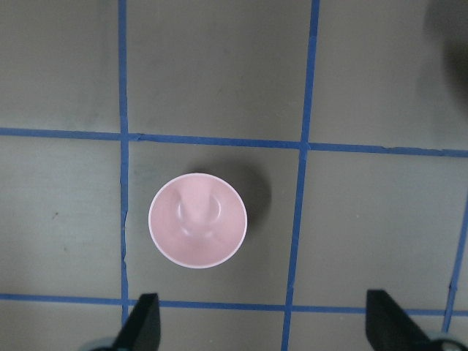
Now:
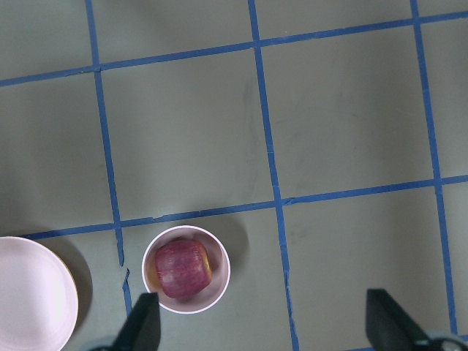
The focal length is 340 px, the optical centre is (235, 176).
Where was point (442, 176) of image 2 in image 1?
[309, 140]
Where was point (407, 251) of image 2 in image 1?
[256, 213]
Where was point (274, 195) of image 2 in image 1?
[121, 127]
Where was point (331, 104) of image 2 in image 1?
[201, 33]
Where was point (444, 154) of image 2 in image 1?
[317, 117]
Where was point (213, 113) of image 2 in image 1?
[59, 15]
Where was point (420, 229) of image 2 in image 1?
[274, 193]
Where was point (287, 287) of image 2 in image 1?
[124, 228]
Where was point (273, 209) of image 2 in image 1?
[118, 143]
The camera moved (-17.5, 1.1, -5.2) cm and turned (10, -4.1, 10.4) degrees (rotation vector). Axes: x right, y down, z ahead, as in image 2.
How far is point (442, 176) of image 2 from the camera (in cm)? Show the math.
Same point in image 1: (309, 140)
Lens distortion: small
Corrected for the turn = (309, 140) rotated by (-10, 4.1, -10.4) degrees = (332, 184)
Parallax in x = 332 - 442 = -110 px
Pixels from centre = 332 - 235 = 97 px
Depth = (focal length * move right - pixels from centre * move ahead) / parallax = (340 * (-17.5) - 97 * (-5.2)) / (-110) = (-5950 - (-504.4)) / (-110) = -5445.6 / (-110) = 49.5 cm
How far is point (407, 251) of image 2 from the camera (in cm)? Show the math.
Same point in image 1: (256, 213)
Lens distortion: small
Corrected for the turn = (256, 213) rotated by (-10, 4.1, -10.4) degrees = (294, 268)
Parallax in x = 294 - 407 = -113 px
Pixels from centre = 294 - 235 = 59 px
Depth = (focal length * move right - pixels from centre * move ahead) / parallax = (340 * (-17.5) - 59 * (-5.2)) / (-113) = (-5950 - (-306.8)) / (-113) = -5643.2 / (-113) = 49.9 cm
